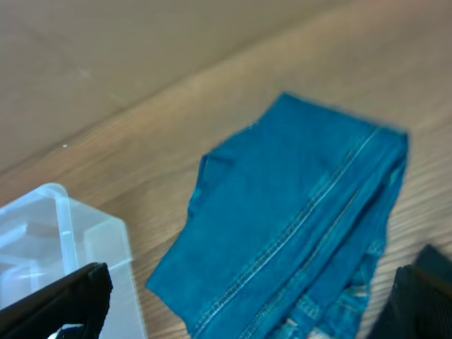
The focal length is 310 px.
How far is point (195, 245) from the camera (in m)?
0.371
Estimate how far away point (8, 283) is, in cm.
49.5
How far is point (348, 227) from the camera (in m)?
0.336
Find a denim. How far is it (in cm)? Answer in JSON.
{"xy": [261, 276], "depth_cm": 33.3}
